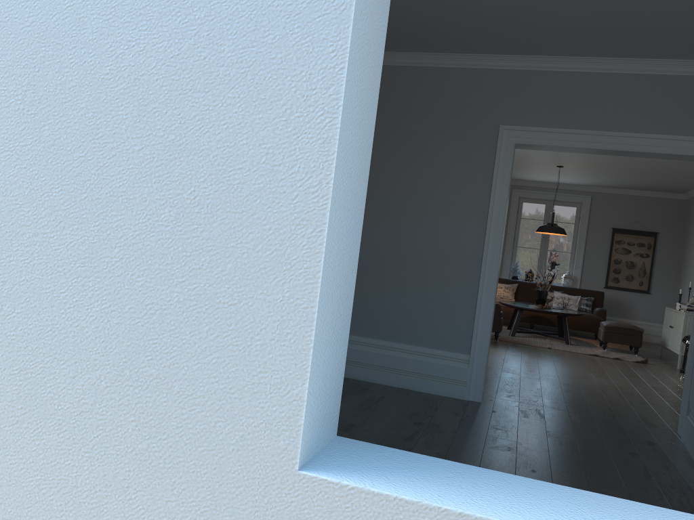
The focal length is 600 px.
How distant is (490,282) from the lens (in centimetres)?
476

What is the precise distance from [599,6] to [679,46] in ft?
2.87

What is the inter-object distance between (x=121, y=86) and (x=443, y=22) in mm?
3582

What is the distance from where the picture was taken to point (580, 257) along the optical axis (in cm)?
1132

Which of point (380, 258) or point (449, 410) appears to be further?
point (380, 258)

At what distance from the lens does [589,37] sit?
13.6ft

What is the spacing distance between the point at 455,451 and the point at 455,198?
6.99 feet

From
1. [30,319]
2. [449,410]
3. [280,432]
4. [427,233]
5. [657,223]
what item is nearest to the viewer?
[280,432]

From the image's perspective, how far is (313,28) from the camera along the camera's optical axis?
0.94 meters

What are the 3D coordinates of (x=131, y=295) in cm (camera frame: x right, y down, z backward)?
(-37, 7, -103)

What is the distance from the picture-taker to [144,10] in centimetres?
103

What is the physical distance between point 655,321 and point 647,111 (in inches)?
302

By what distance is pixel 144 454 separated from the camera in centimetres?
101

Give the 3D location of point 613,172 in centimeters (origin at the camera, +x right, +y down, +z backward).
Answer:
(420, -131, -950)

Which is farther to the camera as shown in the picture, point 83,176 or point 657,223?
point 657,223

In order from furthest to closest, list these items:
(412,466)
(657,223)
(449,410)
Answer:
(657,223) > (449,410) > (412,466)

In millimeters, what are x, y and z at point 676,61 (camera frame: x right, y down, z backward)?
(2387, -1415, -4360)

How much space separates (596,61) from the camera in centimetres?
453

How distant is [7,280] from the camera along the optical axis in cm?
110

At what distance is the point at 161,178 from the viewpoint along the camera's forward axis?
39.8 inches

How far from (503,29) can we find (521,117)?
786 millimetres

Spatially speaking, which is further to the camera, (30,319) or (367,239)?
(367,239)

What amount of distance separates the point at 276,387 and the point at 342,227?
0.28 metres
